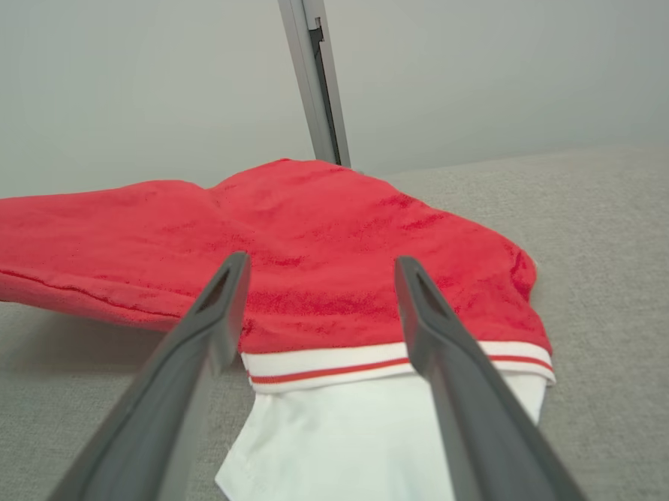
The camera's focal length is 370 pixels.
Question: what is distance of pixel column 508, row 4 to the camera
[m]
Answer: about 0.515m

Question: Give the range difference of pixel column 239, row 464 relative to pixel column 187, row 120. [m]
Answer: about -0.504m

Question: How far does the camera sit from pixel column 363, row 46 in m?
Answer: about 0.573m

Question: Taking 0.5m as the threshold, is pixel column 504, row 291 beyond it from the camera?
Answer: no

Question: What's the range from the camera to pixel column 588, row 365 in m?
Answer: about 0.183m

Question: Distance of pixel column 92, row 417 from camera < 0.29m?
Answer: yes

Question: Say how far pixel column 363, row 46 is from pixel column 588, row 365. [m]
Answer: about 0.550m

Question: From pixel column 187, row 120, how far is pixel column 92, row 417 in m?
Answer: about 0.595m

